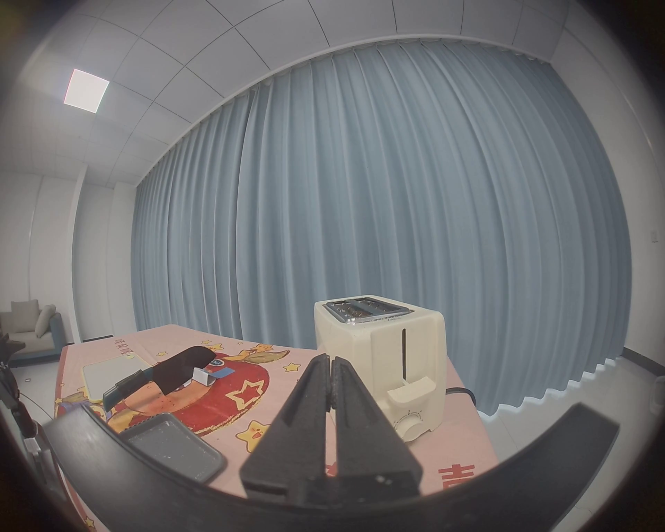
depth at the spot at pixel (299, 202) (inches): 41.2
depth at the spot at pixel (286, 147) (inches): 41.6
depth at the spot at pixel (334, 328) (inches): 7.6
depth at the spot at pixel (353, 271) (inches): 36.6
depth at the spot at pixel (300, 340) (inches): 40.9
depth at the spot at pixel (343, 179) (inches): 38.3
